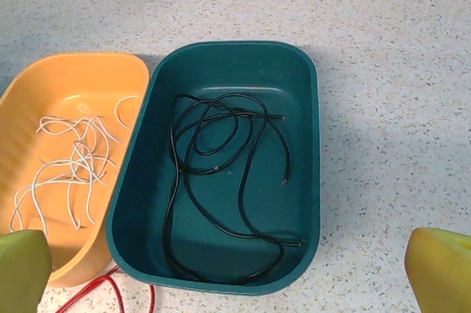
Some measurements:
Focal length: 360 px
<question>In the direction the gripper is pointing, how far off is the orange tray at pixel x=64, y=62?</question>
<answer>331 mm.</answer>
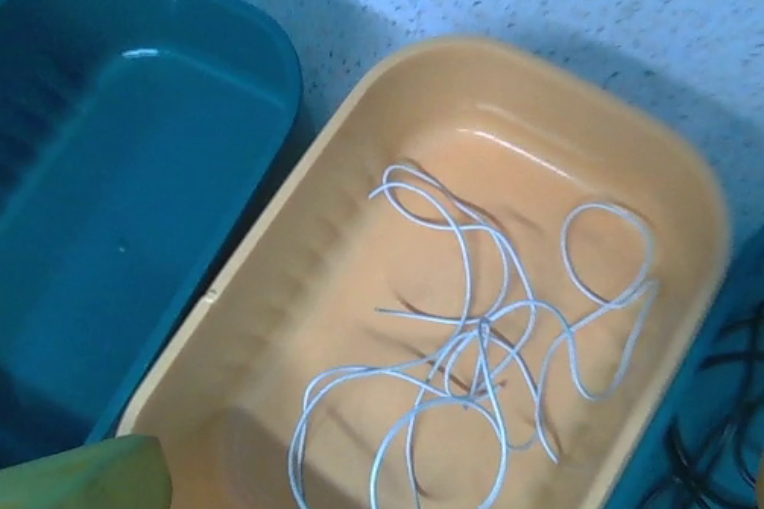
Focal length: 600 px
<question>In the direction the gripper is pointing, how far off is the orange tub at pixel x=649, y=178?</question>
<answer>176 mm.</answer>
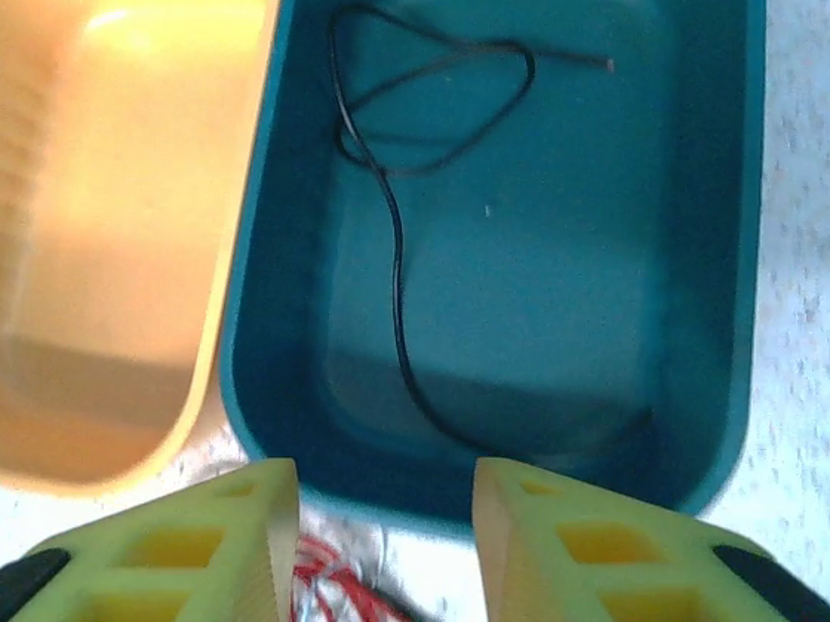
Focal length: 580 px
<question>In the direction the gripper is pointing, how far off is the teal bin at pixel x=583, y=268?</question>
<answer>147 mm.</answer>
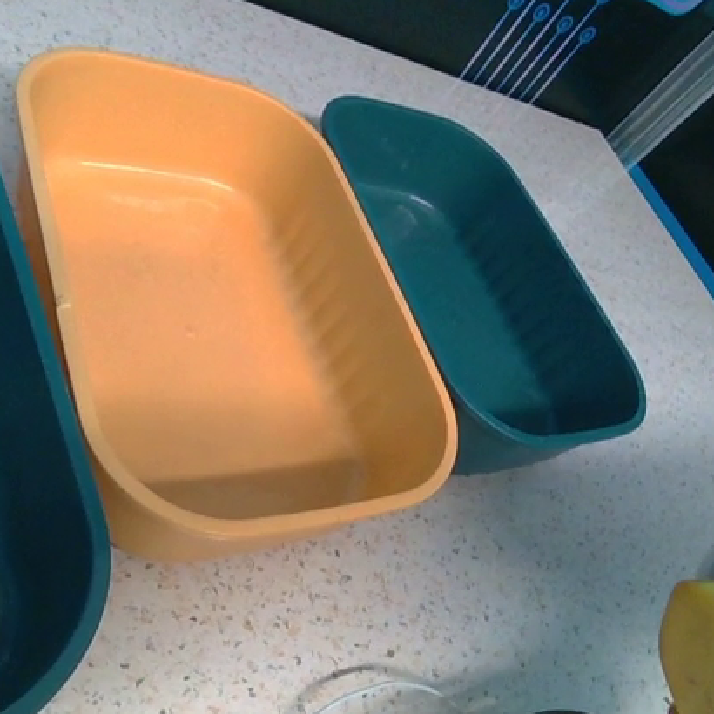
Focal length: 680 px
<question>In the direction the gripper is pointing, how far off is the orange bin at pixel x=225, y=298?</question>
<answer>267 mm.</answer>
